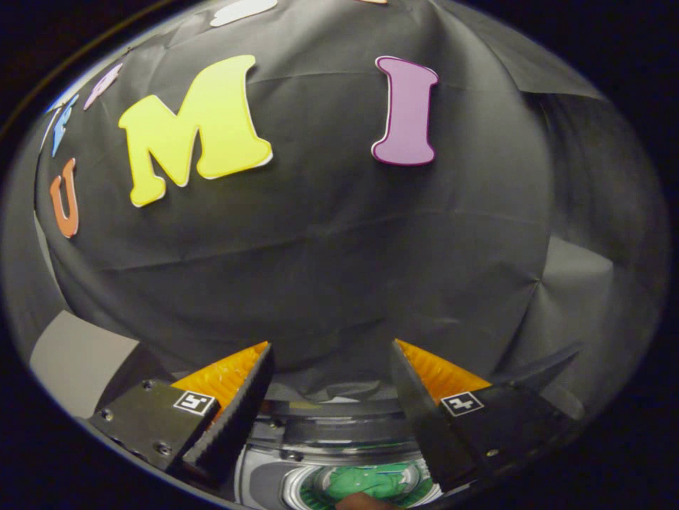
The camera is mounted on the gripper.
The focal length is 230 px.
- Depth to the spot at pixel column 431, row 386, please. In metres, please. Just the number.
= 0.084
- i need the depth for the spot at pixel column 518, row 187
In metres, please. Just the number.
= 0.346
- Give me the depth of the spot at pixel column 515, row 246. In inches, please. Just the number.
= 16.1
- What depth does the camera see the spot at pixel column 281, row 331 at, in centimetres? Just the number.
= 58.0
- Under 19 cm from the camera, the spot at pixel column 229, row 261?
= no
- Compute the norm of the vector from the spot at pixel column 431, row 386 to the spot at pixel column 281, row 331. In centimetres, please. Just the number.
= 56.1
